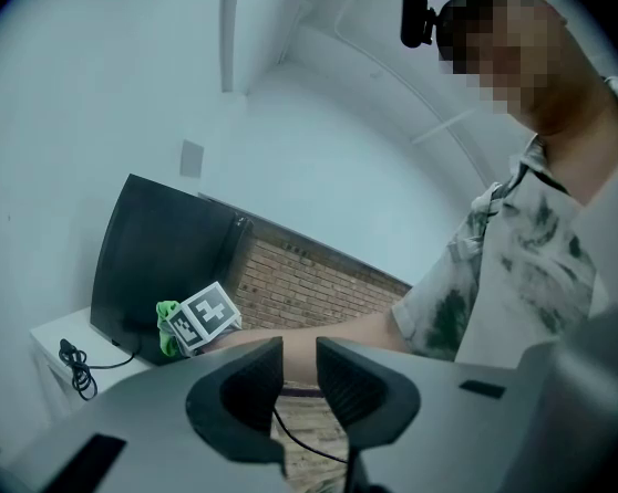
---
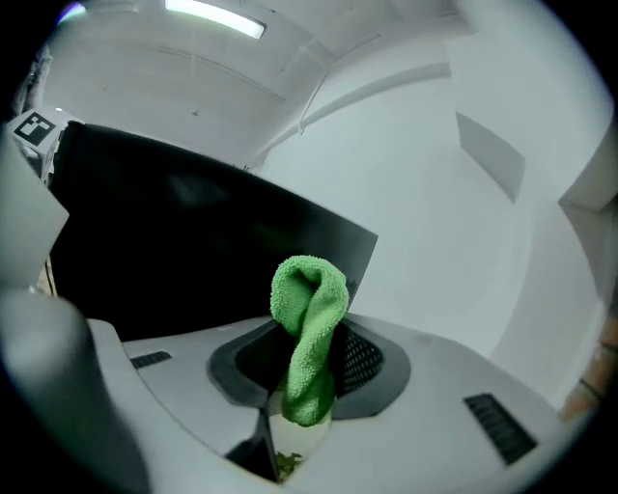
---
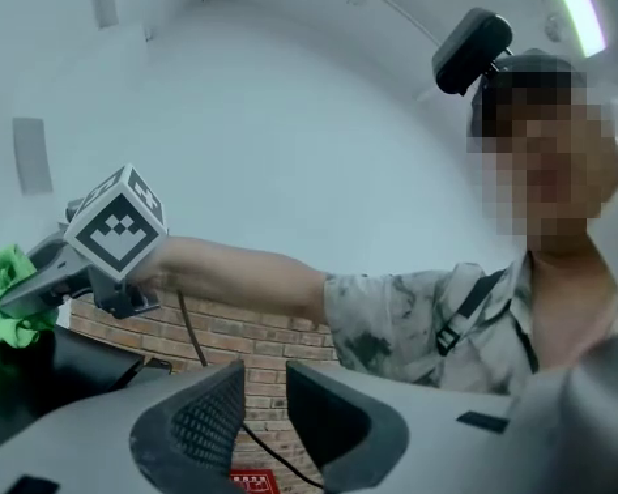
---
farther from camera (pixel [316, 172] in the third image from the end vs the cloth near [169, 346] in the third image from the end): pixel [316, 172] in the third image from the end
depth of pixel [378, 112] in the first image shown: 5.0 ft
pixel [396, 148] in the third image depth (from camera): 3.5 ft
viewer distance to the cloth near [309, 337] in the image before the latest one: 0.2 ft
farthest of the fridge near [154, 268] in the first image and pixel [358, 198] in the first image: pixel [358, 198] in the first image
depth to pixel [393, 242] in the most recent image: 3.0 ft
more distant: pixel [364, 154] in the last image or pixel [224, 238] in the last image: pixel [364, 154] in the last image
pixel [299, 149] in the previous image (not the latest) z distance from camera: 3.7 ft
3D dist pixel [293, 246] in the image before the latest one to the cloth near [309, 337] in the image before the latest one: 0.3 ft
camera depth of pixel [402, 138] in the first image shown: 5.4 ft
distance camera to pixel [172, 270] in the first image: 1.0 ft
